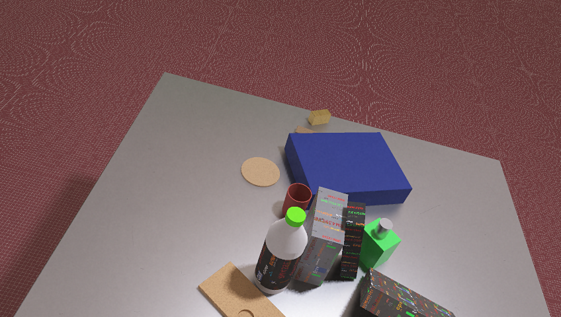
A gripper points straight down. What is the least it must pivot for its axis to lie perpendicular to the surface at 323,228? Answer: 0 deg
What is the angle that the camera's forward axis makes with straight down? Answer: 47 deg
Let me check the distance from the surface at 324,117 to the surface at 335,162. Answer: 7.6 inches
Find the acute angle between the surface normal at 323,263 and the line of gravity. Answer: 90 deg
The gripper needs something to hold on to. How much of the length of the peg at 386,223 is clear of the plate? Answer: 1.3 inches
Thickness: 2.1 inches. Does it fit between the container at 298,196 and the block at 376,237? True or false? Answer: True
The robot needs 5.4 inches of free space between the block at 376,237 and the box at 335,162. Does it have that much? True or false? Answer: False
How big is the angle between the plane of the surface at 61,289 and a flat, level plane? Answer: 0 deg
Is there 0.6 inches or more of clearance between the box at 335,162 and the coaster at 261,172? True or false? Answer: True
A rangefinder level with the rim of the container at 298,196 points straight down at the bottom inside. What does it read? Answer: 2.3 inches
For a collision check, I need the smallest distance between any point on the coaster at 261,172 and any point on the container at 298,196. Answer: 2.1 inches
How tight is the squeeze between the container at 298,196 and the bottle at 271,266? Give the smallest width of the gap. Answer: 4.3 inches
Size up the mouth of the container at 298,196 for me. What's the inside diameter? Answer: 1.9 inches
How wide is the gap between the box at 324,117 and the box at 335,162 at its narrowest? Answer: 3.3 inches
